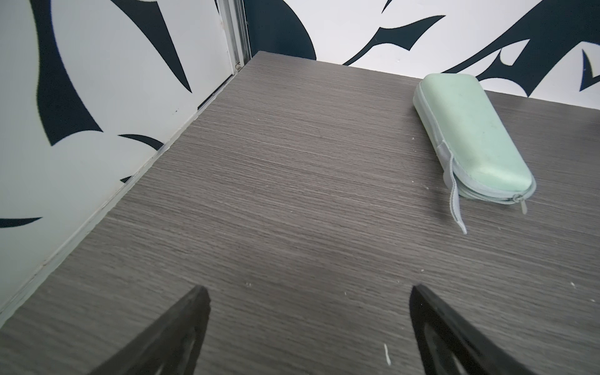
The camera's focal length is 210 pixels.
Using the camera on my hand, how far up or down is the pale green zip case at x=473, y=136 from where I point? Tell me briefly.
Answer: Target offset 32 mm up.
how far is the pale green zip case at x=473, y=136 off the gripper centerline, left or right? Tell me briefly.
Answer: Estimate: 170 mm right.
What advance is still needed to bring the fingertips level with the pale green zip case at x=473, y=136? Tell me briefly.
Answer: Close to 141 mm.
